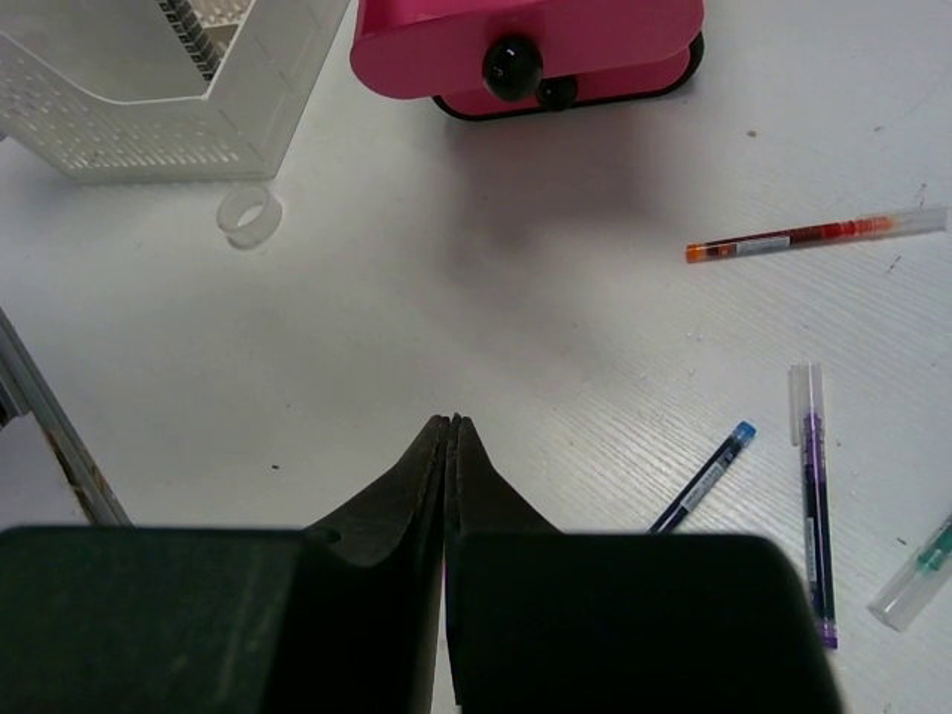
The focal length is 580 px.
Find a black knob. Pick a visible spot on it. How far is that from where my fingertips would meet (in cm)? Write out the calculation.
Where the fingertips would meet: pixel (451, 430), depth ≈ 14.9 cm
Black knob: pixel (513, 60), depth ≈ 28.0 cm
Forward = object depth − fingertip depth = 28.0 − 14.9 = 13.1 cm
Right of the fingertips ≈ 2.4 cm
Down from the fingertips ≈ -16.5 cm
Total distance = √(forward² + right² + down²) = √(13.1² + 2.4² + (-16.5)²) = 21.2 cm
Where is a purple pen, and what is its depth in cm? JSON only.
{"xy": [805, 378], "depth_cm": 31.6}
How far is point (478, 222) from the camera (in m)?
0.43
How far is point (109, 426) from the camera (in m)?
0.45
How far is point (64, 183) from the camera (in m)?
0.61
